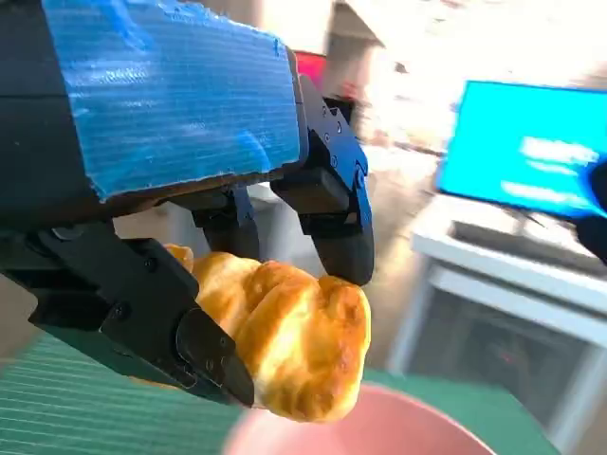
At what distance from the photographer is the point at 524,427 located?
421mm

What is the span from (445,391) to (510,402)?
8.6 cm

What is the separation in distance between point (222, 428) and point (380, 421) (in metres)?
0.14

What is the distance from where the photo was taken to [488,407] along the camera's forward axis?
0.44 metres

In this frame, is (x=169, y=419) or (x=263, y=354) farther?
(x=169, y=419)

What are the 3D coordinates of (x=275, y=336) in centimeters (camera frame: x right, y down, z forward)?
(-1.0, 3.9, 13.6)

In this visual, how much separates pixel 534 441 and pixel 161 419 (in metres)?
0.39

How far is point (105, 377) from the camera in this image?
0.36 meters

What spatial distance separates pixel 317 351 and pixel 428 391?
0.37m

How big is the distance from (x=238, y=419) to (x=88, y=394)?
5.48 inches

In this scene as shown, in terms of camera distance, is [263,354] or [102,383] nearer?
[263,354]

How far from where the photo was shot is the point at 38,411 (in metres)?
0.31

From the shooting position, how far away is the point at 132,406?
0.34m

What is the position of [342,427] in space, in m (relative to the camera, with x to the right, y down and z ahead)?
(0.032, 0.154, 0.288)

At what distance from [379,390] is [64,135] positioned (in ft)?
0.95

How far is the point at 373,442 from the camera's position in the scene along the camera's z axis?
0.933 ft

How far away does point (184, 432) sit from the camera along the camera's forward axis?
32.1 centimetres

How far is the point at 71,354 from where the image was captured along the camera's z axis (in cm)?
38.0

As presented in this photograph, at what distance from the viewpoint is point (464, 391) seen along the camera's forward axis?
0.46 m

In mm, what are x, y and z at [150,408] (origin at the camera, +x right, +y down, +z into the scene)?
(-139, 164, 338)

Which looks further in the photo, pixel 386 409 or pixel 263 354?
pixel 386 409
